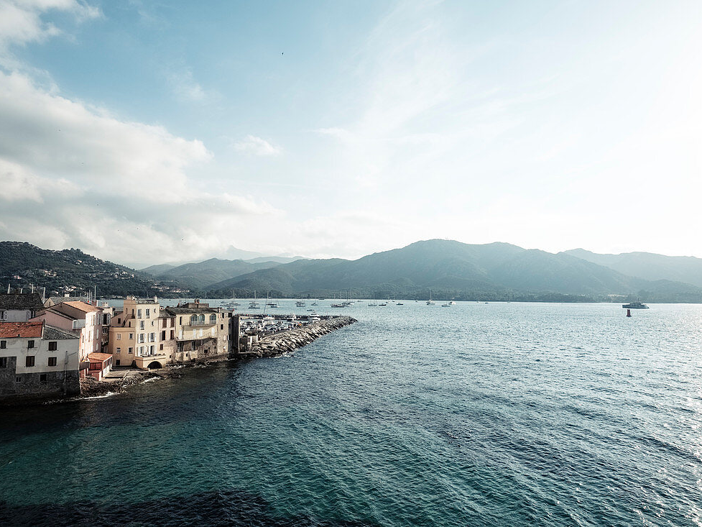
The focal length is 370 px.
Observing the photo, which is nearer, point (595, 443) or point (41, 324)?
point (595, 443)

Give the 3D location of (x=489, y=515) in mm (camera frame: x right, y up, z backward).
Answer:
(8898, -16360, -24273)

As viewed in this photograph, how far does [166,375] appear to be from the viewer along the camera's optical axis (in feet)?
192

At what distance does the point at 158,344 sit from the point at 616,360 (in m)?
91.0

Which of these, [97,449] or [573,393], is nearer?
[97,449]

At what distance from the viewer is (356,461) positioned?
31.2 m

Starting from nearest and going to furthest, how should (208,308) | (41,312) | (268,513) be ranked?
(268,513) → (41,312) → (208,308)

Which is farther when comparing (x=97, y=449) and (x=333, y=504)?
(x=97, y=449)

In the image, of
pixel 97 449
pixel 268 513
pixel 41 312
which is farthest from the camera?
pixel 41 312

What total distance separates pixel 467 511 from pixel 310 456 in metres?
13.4

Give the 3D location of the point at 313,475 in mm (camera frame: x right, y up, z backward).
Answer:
(-3006, -16748, -28915)

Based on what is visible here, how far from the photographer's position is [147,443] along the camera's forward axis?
3346cm

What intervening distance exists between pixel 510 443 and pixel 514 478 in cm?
683

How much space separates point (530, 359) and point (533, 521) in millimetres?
63210

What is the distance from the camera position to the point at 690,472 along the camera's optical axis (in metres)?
30.6

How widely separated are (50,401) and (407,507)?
4437 centimetres

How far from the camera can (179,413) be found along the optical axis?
41867 millimetres

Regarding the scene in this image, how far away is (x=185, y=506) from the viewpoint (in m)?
24.2

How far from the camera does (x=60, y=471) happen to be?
2788 centimetres

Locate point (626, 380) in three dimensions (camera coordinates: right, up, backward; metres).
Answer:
(44.65, -19.18, -62.11)

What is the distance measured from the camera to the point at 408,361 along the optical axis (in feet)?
250

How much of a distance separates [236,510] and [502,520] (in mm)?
17131

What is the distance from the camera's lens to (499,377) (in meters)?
62.8
